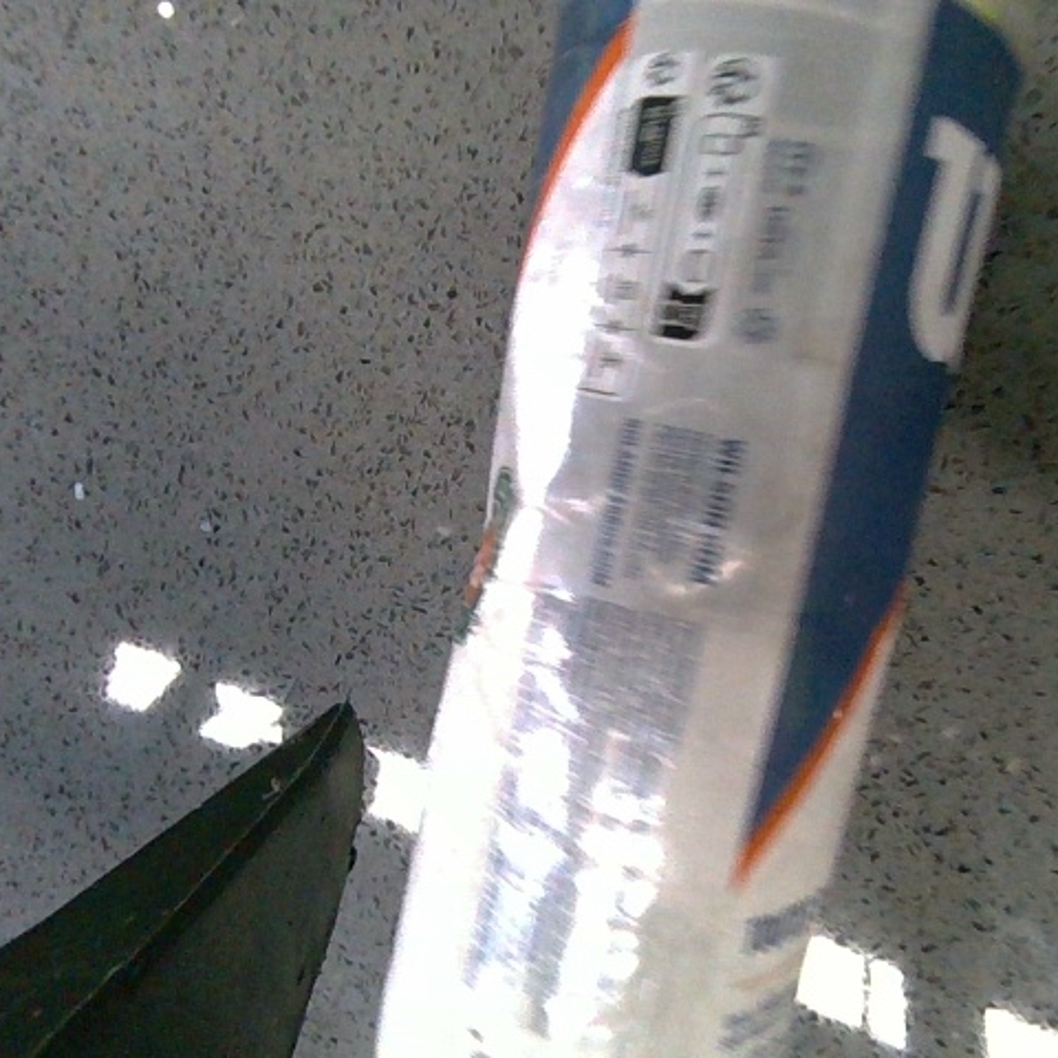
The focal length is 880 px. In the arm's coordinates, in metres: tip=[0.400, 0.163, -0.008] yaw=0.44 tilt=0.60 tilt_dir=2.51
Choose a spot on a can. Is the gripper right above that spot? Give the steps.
Can: at (706, 508)
Going straight down, the gripper lands at: (719, 726)
Error right in the picture ≈ -0.001 m
Error up in the picture ≈ 0.026 m
Picture right, in the arm's axes = (cos(yaw), sin(yaw)) = (cos(0.44), sin(0.44)) = (0.905, 0.426)
Picture up, in the arm's axes = (-sin(yaw), cos(yaw)) = (-0.426, 0.905)
Move = error right · picture right + error up · picture up = -0.001 · (0.905, 0.426) + 0.026 · (-0.426, 0.905) = (-0.012, 0.023) m
Goal = tip + move = (0.400, 0.163) + (-0.012, 0.023) = (0.388, 0.186) m
Distance to move = √((-0.012)² + 0.023²) = 0.026 m
Lined up (within 0.02 m)? 0.026 ≥ 0.02, so no
